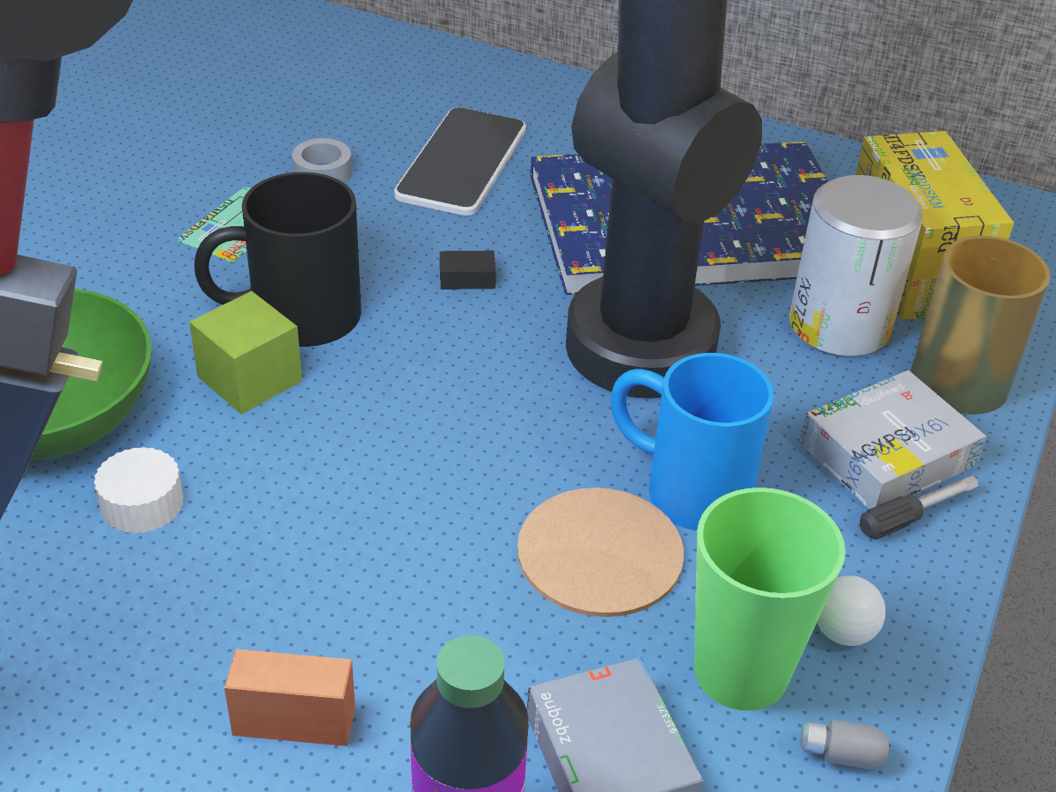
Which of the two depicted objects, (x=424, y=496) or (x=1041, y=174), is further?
(x=1041, y=174)

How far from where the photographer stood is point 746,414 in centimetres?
89.2

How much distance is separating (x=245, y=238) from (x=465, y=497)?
237 mm

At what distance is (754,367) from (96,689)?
1.386ft

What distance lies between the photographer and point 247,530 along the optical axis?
2.874ft

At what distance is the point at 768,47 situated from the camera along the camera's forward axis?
1308 mm

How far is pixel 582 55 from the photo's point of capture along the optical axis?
1.40m

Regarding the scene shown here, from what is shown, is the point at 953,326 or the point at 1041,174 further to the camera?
the point at 1041,174

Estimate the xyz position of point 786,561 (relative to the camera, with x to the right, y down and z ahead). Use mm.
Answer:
(141, 91, 785)

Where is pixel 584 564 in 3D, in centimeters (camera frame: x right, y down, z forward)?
(3.4, 10.1, 86.1)

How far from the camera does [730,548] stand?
0.78 m

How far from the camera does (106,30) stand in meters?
0.54

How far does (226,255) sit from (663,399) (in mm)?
395

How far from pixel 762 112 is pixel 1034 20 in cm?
26.0

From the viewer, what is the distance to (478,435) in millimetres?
946

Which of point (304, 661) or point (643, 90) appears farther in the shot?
point (643, 90)

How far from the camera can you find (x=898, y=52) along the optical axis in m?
1.26

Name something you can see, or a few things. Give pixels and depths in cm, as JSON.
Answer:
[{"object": "box", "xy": [891, 439], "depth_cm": 91.8}, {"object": "coaster", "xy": [600, 552], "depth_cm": 86.9}]
